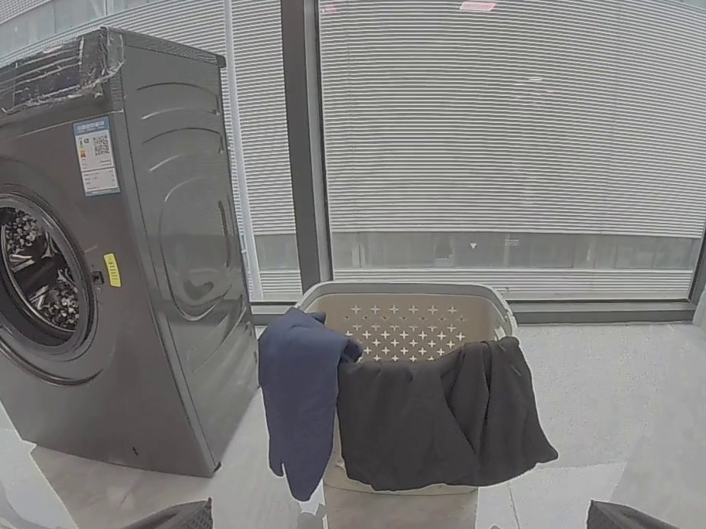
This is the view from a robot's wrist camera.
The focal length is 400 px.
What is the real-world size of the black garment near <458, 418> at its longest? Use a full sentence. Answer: Measured end to end, the black garment near <458, 418> is approximately 30.7 cm.
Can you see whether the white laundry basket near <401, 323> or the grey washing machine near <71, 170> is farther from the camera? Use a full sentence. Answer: Of the pair the white laundry basket near <401, 323> and the grey washing machine near <71, 170>, the one farther out is the white laundry basket.
